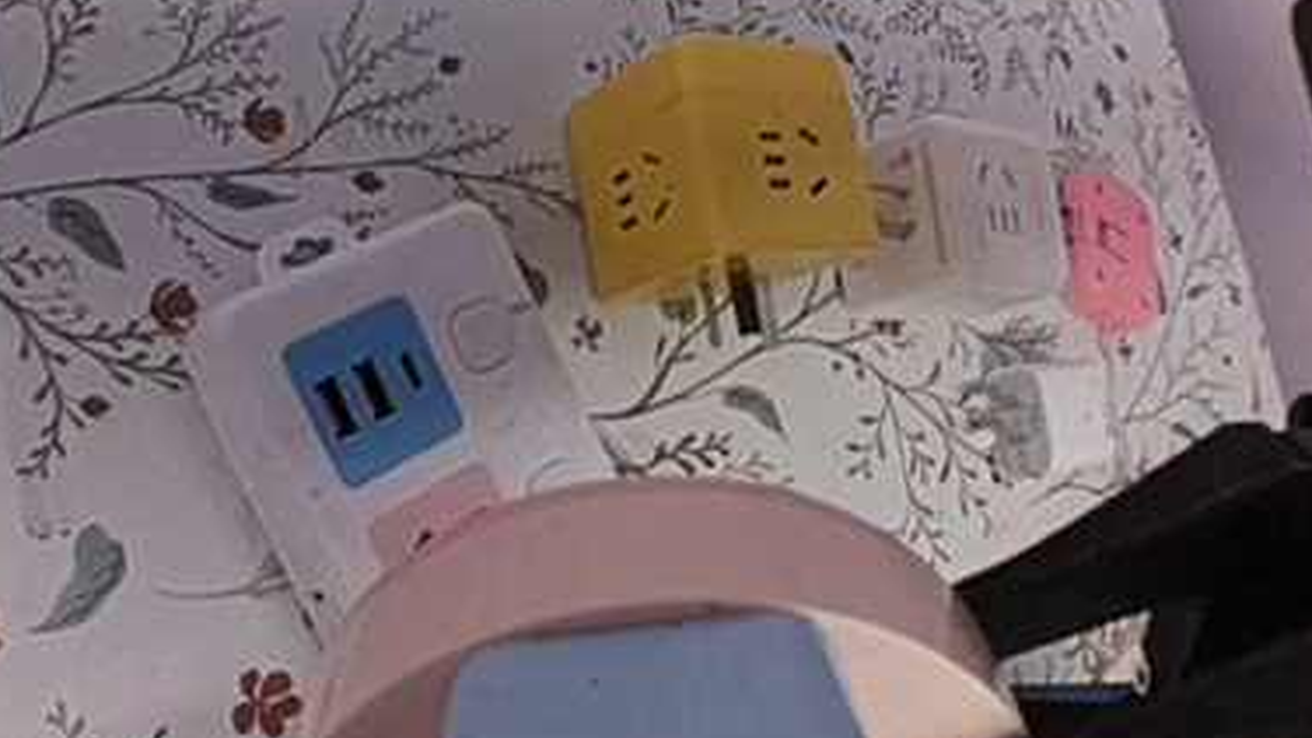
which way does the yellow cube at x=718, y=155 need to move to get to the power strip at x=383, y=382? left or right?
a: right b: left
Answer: b
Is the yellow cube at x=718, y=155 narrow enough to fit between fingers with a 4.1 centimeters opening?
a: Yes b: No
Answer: b
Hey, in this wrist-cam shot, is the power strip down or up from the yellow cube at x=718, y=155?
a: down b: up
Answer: a
